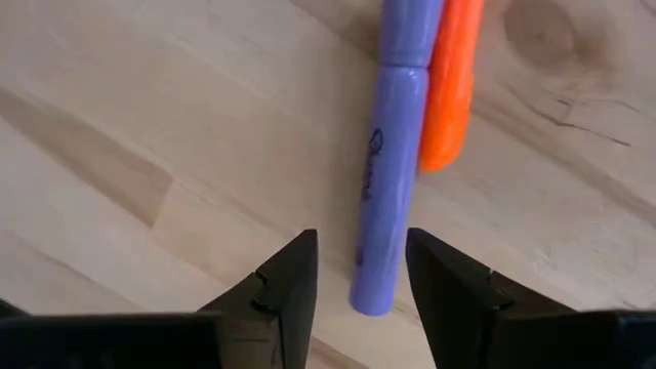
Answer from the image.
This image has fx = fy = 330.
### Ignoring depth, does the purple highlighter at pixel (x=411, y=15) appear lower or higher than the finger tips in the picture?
The purple highlighter at pixel (x=411, y=15) is higher in the picture.

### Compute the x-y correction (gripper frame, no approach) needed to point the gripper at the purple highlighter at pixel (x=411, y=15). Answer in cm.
It's 1.1 centimetres to the right and 6.7 centimetres up in the gripper's frame.

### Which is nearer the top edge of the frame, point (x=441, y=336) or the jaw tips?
The jaw tips are nearer the top of the frame than point (x=441, y=336).

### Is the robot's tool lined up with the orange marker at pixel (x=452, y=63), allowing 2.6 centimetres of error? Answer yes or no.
no

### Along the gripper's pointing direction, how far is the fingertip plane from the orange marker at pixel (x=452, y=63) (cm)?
0.9 centimetres ahead.

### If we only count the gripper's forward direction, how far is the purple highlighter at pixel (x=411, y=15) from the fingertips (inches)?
0.2 inches ahead.

